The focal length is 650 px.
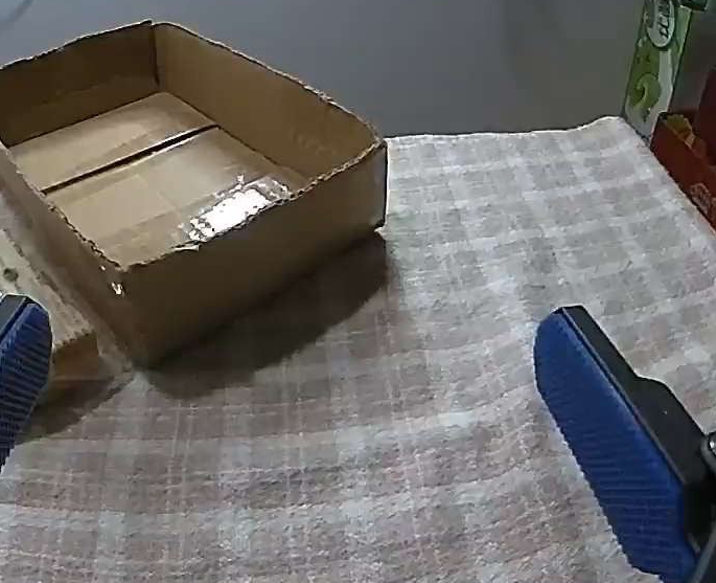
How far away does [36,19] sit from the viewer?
2.357ft

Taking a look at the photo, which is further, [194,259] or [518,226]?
[518,226]

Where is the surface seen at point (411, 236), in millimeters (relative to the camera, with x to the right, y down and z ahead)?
(32, -32, 382)

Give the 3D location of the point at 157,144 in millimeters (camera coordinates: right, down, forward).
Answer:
(-142, -101, 433)

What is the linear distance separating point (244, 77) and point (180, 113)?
0.077m

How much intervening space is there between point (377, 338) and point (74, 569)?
0.591 ft

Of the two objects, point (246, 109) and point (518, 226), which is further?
point (246, 109)

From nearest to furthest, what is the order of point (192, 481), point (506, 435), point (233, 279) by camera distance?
point (192, 481) → point (506, 435) → point (233, 279)

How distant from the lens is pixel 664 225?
15.38 inches

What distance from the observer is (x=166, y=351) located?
0.299 m

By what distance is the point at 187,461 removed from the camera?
0.865ft

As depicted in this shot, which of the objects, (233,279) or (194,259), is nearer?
(194,259)

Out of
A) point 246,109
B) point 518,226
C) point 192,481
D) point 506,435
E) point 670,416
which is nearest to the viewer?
point 670,416

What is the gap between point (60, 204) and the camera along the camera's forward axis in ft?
1.254

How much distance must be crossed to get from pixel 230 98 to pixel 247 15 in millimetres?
395

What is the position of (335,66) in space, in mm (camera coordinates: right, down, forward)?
(-29, -302, 831)

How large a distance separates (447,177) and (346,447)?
220 millimetres

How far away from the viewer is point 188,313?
0.956 feet

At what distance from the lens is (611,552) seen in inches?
9.13

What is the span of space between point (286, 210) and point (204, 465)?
4.79 inches

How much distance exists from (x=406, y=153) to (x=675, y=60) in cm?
59.5

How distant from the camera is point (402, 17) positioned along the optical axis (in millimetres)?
799

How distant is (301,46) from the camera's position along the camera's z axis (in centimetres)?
80.4
